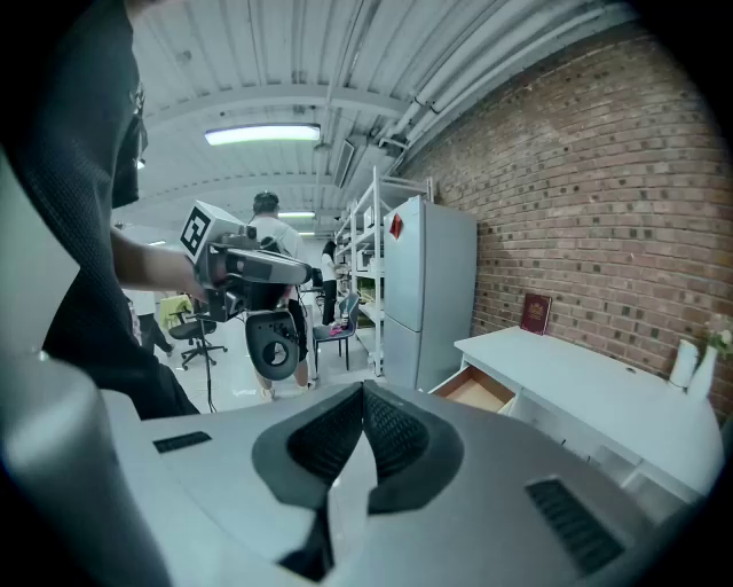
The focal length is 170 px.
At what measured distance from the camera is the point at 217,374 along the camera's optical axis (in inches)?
54.91

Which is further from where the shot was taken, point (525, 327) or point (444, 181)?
point (444, 181)

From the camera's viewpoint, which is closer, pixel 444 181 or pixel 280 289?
pixel 280 289

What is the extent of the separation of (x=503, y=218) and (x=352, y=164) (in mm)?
1938

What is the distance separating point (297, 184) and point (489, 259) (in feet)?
9.340

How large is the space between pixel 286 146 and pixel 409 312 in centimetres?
246.9

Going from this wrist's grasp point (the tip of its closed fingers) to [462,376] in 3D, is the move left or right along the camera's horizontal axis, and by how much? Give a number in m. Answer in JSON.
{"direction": "right", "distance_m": 0.471}

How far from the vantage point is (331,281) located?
2695 millimetres

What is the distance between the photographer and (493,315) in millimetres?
1061

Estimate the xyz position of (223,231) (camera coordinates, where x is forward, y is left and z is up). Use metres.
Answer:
(0.176, 0.181, 0.078)

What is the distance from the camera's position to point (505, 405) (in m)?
0.471

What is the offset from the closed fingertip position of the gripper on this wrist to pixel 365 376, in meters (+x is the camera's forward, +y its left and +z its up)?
(1.489, -0.002, -0.773)

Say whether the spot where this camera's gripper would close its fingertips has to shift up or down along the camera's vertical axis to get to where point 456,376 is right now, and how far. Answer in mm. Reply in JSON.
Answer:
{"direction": "down", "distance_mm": 346}

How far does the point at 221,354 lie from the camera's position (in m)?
1.742

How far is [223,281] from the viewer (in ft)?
0.578

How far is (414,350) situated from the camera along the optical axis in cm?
107.2

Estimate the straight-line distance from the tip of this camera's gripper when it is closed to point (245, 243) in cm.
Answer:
22.5

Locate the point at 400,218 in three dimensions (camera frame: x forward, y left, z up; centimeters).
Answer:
(108.6, -22.6, 49.3)

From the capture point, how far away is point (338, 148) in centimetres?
190.3

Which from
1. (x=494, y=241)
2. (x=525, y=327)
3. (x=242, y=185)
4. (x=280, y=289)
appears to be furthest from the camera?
(x=242, y=185)

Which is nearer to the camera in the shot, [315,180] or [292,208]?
[315,180]

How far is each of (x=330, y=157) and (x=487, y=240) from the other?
7.604ft

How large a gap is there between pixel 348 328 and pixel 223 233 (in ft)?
5.218

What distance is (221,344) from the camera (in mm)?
1978

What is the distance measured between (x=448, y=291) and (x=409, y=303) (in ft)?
0.886

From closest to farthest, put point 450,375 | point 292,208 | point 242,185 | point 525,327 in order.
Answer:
1. point 525,327
2. point 450,375
3. point 242,185
4. point 292,208

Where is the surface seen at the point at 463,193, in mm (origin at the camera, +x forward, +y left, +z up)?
(1186, -789, 809)
